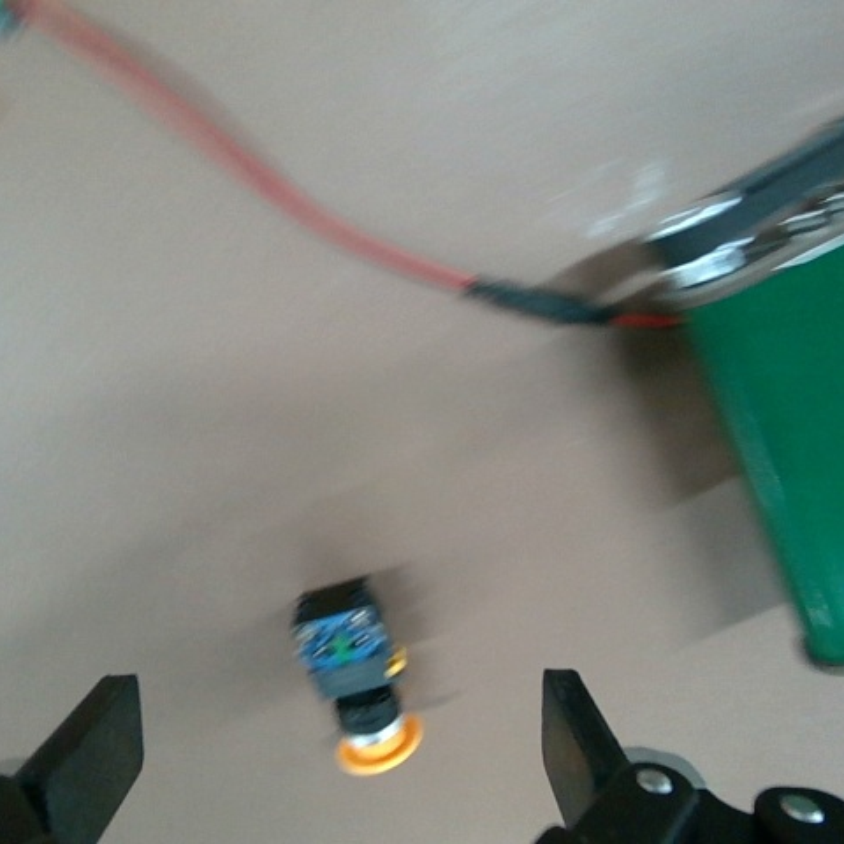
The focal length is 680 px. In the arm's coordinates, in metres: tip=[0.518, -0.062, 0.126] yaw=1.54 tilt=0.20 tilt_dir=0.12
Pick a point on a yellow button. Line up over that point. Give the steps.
Yellow button: at (354, 676)
Spot straight below the gripper: (354, 485)
Offset right in the image: about -0.003 m
Offset up in the image: about -0.075 m
Image right, in the arm's axes = (cos(yaw), sin(yaw)) = (cos(1.54), sin(1.54)) = (0.031, 1.000)
Image up, in the arm's axes = (-sin(yaw), cos(yaw)) = (-1.000, 0.031)
Move = offset right * image right + offset up * image up = -0.003 * (0.031, 1.000) + (-0.075) * (-1.000, 0.031) = (0.075, -0.005) m
New position = tip + move = (0.518, -0.062) + (0.075, -0.005) = (0.593, -0.067) m
Length of the move = sqrt(0.075^2 + (-0.005)^2) = 0.075 m
Lined up to begin with (within 0.02 m)? 0.075 >= 0.02, so no
